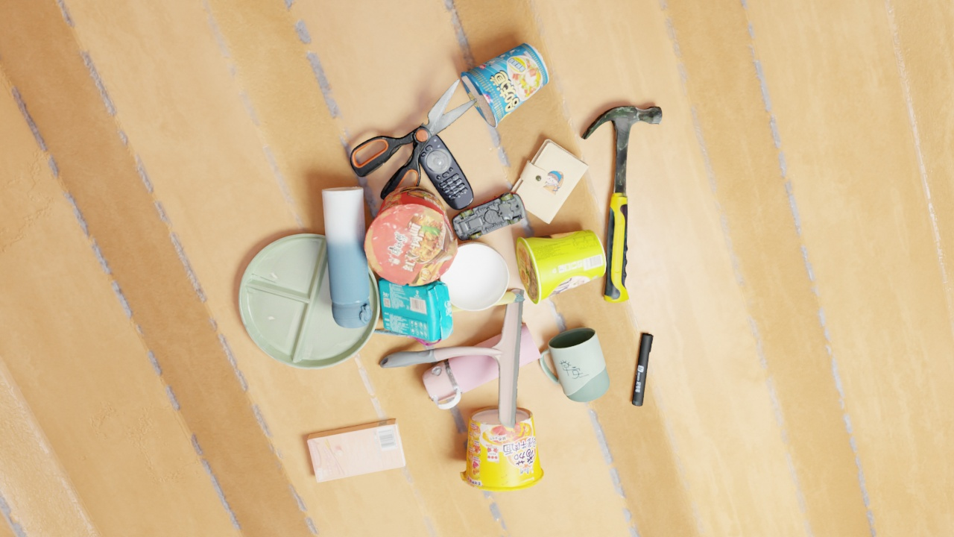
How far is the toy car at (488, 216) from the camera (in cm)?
110.8
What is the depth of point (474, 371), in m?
1.111
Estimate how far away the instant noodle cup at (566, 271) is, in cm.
110.9
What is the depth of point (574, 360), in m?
1.123
